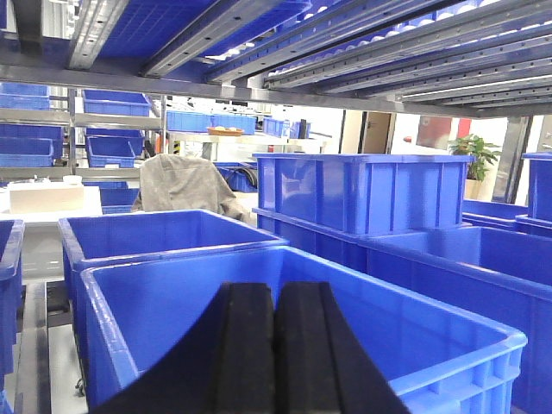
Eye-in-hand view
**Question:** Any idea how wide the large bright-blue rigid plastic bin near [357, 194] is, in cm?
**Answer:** It's about 15.0 cm across.

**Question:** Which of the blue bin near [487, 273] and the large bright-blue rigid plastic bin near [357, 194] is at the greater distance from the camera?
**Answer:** The large bright-blue rigid plastic bin is farther.

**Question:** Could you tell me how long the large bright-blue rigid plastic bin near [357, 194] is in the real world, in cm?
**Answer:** 49.7 cm.

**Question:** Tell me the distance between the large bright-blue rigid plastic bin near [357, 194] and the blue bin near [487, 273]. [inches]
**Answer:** It comes to 11.3 in.

